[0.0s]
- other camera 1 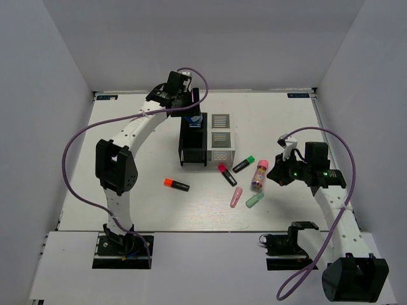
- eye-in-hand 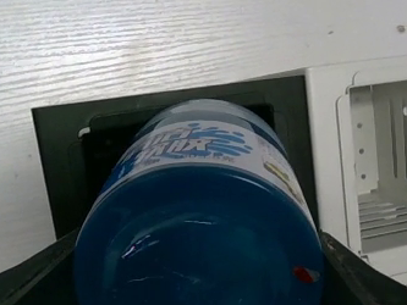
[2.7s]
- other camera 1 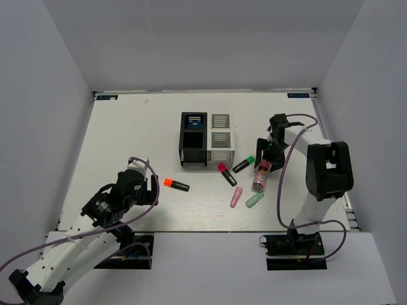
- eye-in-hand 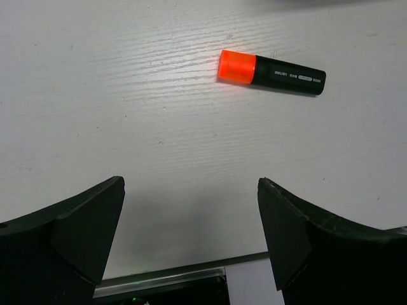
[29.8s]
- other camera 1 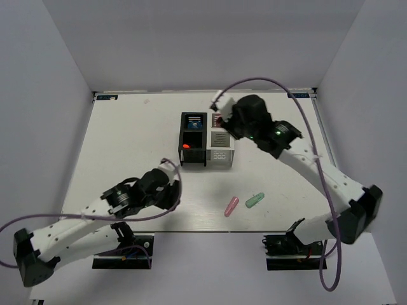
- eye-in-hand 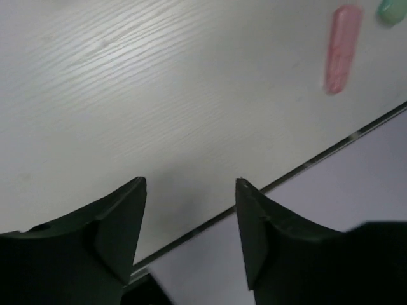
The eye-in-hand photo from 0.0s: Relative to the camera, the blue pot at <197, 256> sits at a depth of 0.111 metres.
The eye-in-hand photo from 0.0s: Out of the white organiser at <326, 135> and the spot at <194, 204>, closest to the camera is the spot at <194, 204>.
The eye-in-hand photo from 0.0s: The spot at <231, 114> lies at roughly 0.164 metres from the camera.
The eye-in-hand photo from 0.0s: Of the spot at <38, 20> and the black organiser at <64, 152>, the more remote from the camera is the spot at <38, 20>.
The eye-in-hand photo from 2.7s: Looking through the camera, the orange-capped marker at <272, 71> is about 0.232 metres away.
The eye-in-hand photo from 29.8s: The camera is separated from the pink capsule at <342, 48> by 0.258 metres.
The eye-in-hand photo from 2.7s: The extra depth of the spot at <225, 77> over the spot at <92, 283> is 0.128 metres.
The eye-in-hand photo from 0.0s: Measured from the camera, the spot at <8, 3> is 0.291 metres away.
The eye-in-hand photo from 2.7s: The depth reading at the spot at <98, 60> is 0.237 metres.
